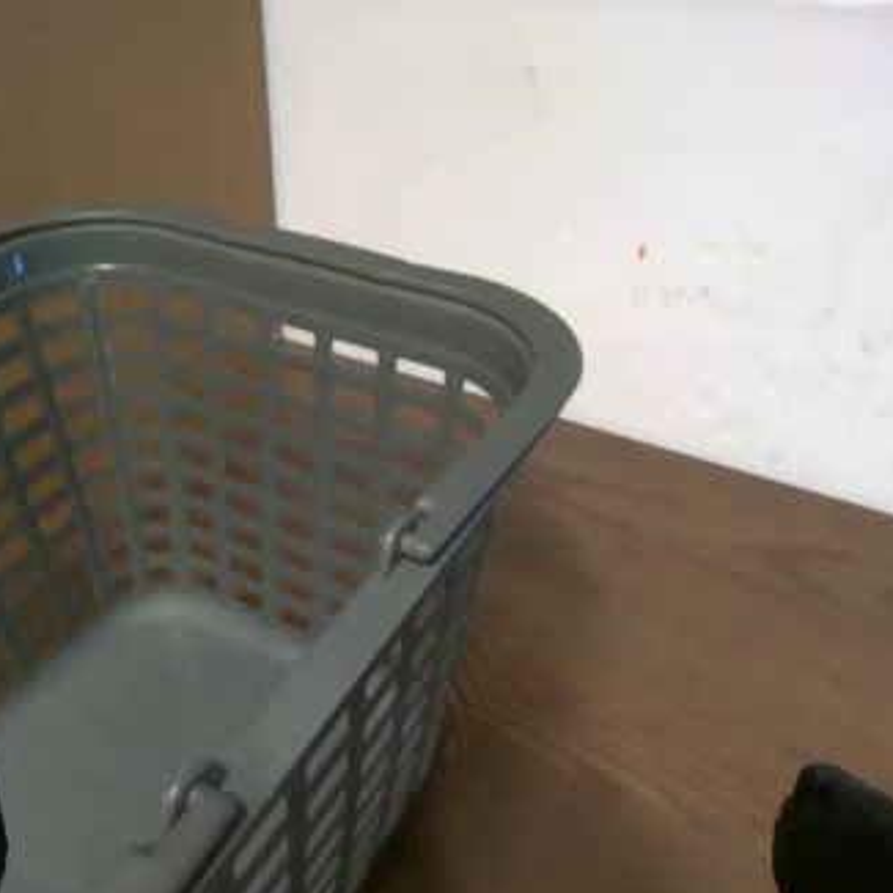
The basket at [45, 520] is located 43.8 cm from the end effector's fingertips.
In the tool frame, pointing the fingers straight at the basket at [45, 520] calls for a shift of 18.8 cm to the left and 15.6 cm down.
